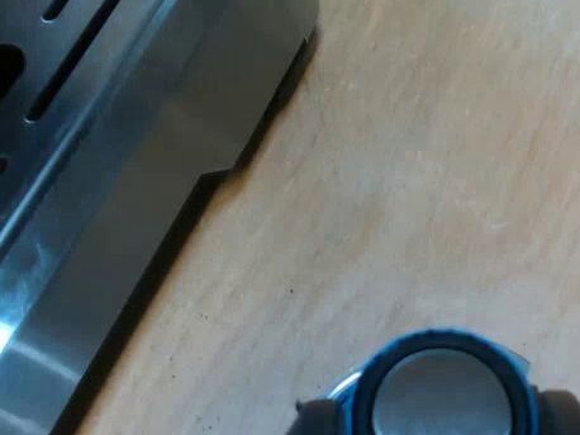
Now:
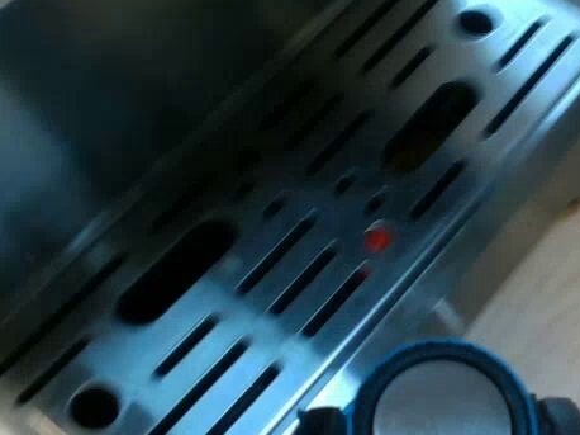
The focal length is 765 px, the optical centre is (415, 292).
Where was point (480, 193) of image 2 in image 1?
out of view
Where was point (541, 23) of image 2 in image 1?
out of view
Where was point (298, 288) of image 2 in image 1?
out of view
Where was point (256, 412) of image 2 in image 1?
out of view
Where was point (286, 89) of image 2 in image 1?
out of view
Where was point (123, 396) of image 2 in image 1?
out of view
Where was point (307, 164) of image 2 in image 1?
out of view
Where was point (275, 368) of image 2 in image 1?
out of view
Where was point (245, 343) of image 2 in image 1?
out of view
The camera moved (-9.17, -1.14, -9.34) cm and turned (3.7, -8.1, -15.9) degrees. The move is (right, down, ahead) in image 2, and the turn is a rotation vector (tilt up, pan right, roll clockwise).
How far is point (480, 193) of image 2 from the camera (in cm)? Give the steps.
In image 1: out of view, so can't triangulate
Depth by eye: about 29.3 cm
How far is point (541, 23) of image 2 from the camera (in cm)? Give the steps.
In image 1: out of view, so can't triangulate
Depth by eye: about 33.1 cm
